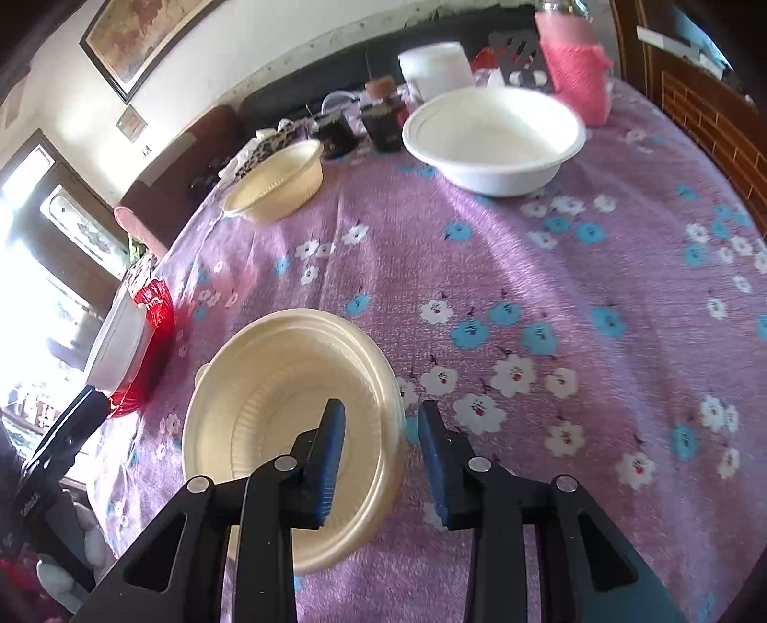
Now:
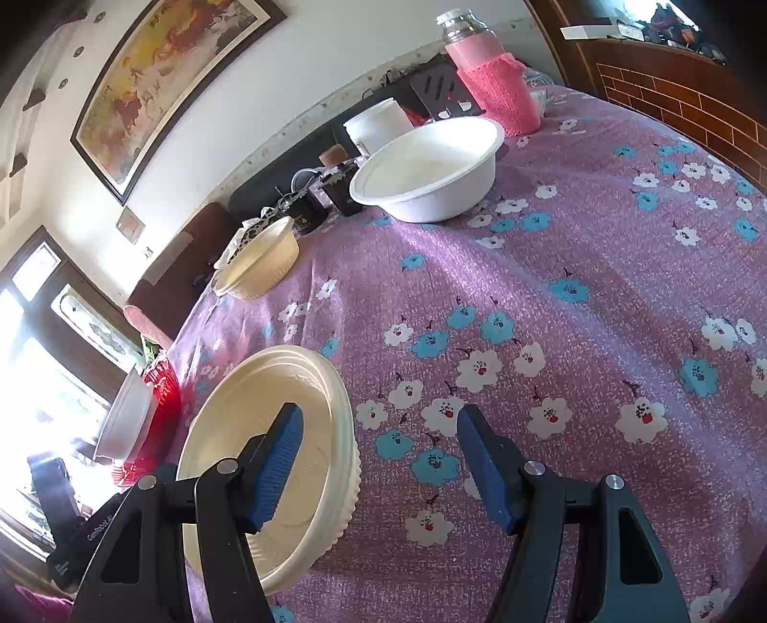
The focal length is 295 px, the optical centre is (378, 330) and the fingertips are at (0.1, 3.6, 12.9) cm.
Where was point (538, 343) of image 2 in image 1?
[574, 371]
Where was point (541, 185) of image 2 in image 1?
[601, 194]
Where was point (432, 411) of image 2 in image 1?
[463, 405]
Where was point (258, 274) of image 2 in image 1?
[276, 200]
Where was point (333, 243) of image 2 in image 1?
[365, 181]
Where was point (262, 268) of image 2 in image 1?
[281, 194]
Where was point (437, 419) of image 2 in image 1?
[468, 415]
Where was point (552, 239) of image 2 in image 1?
[603, 260]
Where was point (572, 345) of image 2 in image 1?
[604, 389]
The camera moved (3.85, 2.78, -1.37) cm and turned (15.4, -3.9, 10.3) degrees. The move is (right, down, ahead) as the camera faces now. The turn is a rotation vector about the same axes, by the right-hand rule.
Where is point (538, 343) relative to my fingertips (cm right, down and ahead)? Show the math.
In image 1: (574, 371)
Lens distortion: too large to triangulate
Depth by eye ~ 13.1 cm
Right of the camera ~ 7.9 cm
Down from the camera ~ 0.7 cm
From the fingertips = (right, down, depth) - fingertips = (7.9, 0.7, 13.1) - (0.1, 3.6, 12.9) = (7.8, -2.9, 0.2) cm
Between the fingers? no
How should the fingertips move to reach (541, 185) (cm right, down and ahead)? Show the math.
In image 1: (601, 194)
Lens distortion: too large to triangulate
Depth by eye ~ 20.7 cm
Right of the camera ~ 14.3 cm
Down from the camera ~ -12.7 cm
From the fingertips = (right, down, depth) - fingertips = (14.3, -12.7, 20.7) - (0.1, 3.6, 12.9) = (14.2, -16.3, 7.8) cm
Between the fingers? no
